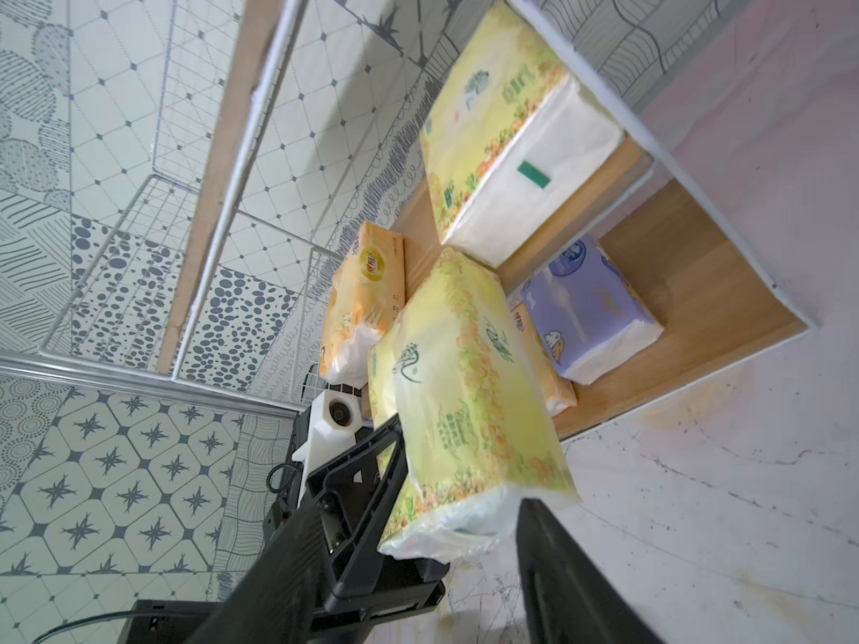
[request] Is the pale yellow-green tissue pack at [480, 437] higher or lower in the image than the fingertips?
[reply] The pale yellow-green tissue pack at [480, 437] is higher in the image.
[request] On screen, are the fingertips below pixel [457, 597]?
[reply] No.
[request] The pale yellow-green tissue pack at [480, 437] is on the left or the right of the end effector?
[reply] Right for the pale yellow-green tissue pack at [480, 437].
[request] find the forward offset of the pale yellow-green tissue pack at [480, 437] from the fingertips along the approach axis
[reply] 3.4cm.
